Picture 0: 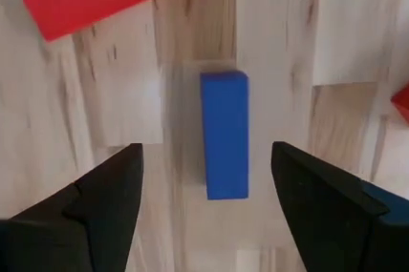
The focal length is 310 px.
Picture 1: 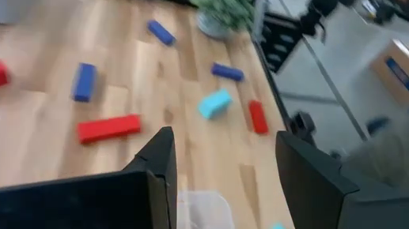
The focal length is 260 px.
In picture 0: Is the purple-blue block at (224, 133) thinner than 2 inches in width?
yep
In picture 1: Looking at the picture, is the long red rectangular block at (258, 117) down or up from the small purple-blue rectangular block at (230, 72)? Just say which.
down
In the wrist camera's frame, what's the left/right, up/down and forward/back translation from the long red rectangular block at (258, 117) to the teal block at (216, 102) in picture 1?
left: 3.3 inches, up: 1.2 inches and back: 1.5 inches
